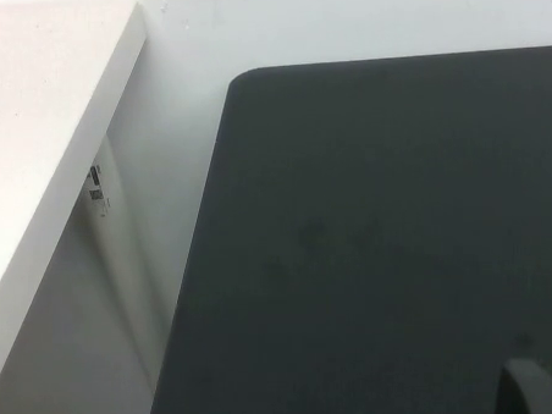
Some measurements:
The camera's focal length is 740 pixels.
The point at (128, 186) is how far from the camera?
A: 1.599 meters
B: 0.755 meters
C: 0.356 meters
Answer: B: 0.755 meters
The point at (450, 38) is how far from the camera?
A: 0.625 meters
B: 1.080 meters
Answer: A: 0.625 meters
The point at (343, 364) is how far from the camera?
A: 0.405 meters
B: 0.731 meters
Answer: A: 0.405 meters
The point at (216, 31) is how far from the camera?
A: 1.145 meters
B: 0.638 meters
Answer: B: 0.638 meters
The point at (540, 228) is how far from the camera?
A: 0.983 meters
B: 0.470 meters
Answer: B: 0.470 meters
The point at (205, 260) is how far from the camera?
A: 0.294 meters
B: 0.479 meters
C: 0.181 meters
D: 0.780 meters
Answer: B: 0.479 meters
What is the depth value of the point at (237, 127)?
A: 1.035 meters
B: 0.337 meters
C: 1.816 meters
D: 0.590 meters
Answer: D: 0.590 meters
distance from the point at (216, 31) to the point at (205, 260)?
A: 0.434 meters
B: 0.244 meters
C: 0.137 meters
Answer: B: 0.244 meters
